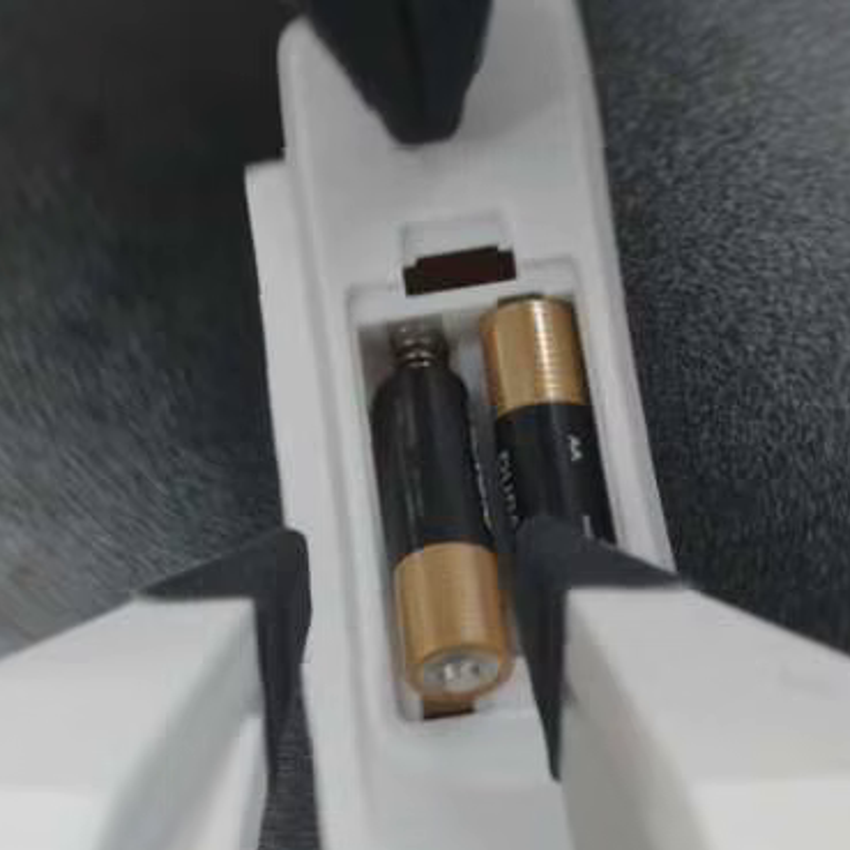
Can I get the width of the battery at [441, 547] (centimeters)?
1.4 centimeters
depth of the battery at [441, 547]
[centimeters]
19.2 centimeters
